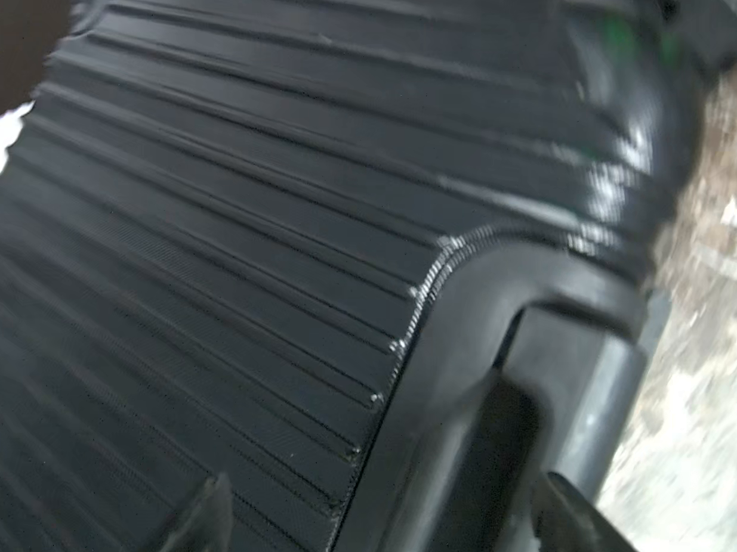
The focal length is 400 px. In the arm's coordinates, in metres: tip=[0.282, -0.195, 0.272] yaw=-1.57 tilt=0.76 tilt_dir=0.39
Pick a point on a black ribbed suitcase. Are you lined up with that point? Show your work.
Black ribbed suitcase: pixel (304, 269)
Where the gripper would land if it went straight down: (416, 461)
Error right in the image ≈ -0.042 m
Error up in the image ≈ 0.062 m
Image right, in the arm's axes = (cos(yaw), sin(yaw)) = (cos(-1.57), sin(-1.57)) = (0.001, -1.000)
Image up, in the arm's axes = (-sin(yaw), cos(yaw)) = (1.000, 0.001)
Move = error right × image right + error up × image up = -0.042 × (0.001, -1.000) + 0.062 × (1.000, 0.001) = (0.062, 0.042) m
New position = tip + move = (0.282, -0.195) + (0.062, 0.042) = (0.344, -0.153) m
Distance to move = √(0.062² + 0.042²) = 0.075 m
Lined up (within 0.02 m)? 0.075 ≥ 0.02, so no
